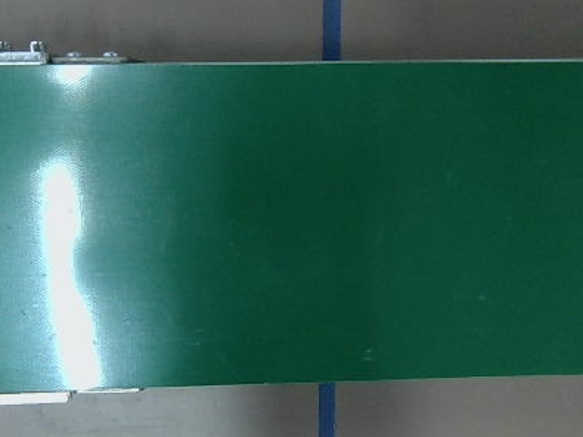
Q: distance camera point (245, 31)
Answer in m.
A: Its depth is about 0.365 m.
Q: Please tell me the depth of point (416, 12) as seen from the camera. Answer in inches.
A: About 14.7 in from the camera.
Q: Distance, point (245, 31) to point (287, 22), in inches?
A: Straight line: 0.9 in.
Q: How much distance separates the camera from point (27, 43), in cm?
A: Looks like 35.4 cm.
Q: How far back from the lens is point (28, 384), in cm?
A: Depth: 31.4 cm.
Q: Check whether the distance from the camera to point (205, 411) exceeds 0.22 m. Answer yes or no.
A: yes
